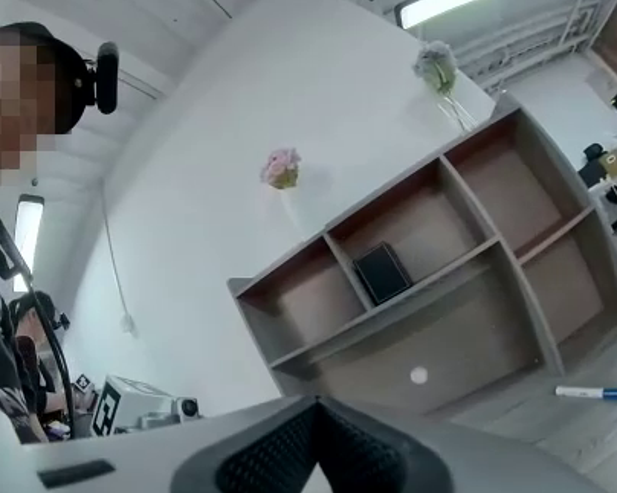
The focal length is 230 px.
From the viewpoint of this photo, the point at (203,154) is 968 millimeters away.
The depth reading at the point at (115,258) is 1287 millimeters.
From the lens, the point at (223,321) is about 807 millimeters away.
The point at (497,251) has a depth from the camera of 394 millimeters.
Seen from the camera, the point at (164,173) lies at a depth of 1103 millimeters.
